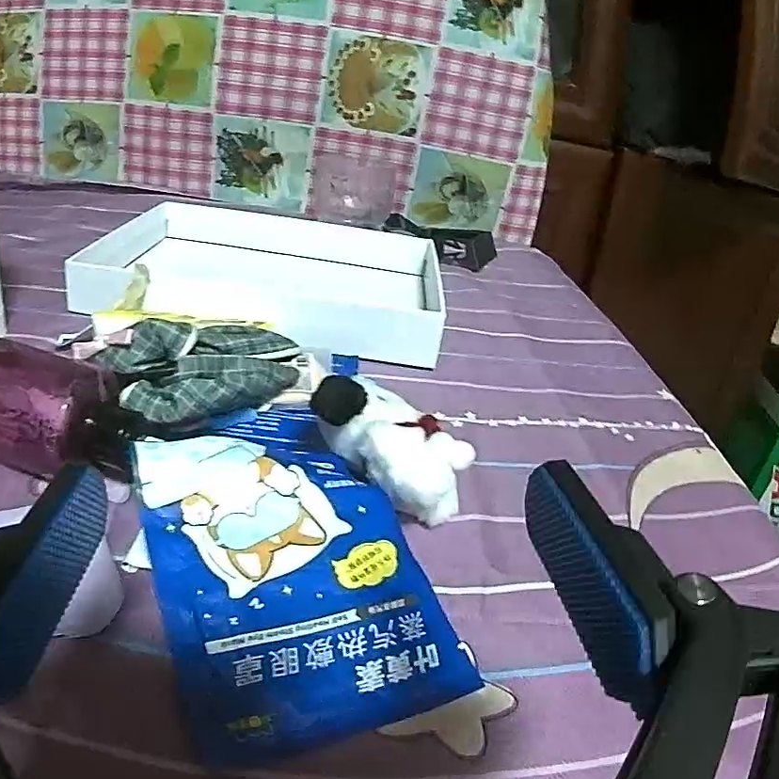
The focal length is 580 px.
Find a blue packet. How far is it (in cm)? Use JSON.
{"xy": [308, 627], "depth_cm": 17.3}
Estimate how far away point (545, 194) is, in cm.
69.5
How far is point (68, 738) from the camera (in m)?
0.129
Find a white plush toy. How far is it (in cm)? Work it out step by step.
Pixel: (396, 445)
Endpoints: (317, 387), (456, 494)
Apparent span = √((456 - 317)² + (494 - 387)²) = 175 px
Physical span ≈ 7.5 cm
Depth = focal length × physical span / apparent span = 580 × 7.5 / 175 = 24.9 cm
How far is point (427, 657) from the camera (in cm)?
17.1
